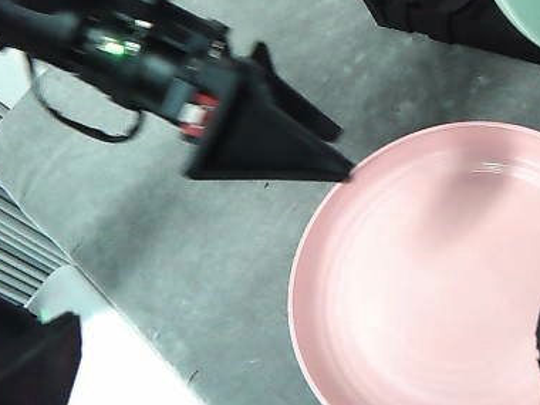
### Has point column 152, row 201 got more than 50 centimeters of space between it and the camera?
yep

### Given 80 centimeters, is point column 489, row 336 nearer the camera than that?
yep

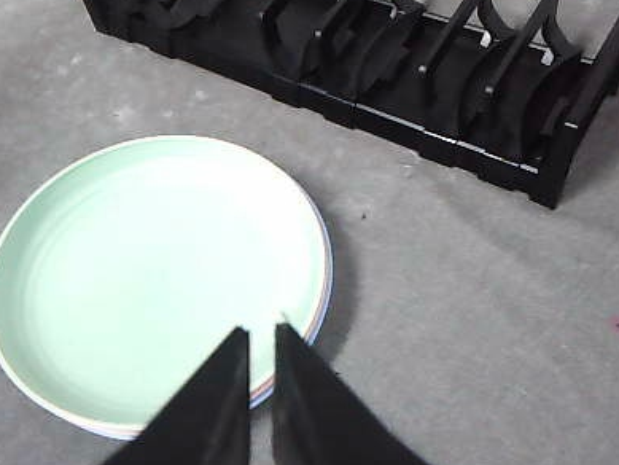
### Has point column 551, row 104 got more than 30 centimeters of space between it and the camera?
yep

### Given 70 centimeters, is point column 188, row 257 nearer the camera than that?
yep

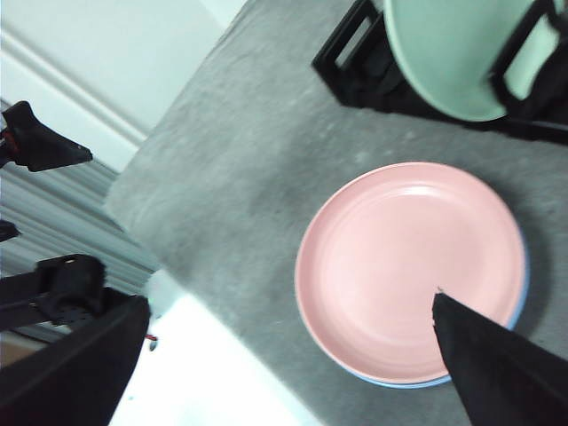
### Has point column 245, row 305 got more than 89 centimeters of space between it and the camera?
nope

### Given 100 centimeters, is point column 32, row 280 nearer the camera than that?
yep

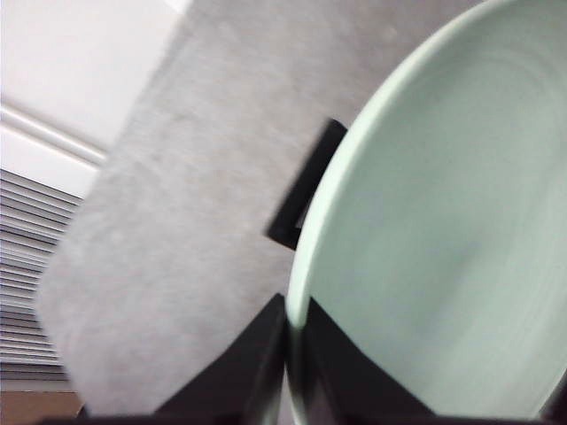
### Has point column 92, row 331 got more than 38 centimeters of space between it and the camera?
yep

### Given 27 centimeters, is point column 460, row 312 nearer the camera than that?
yep

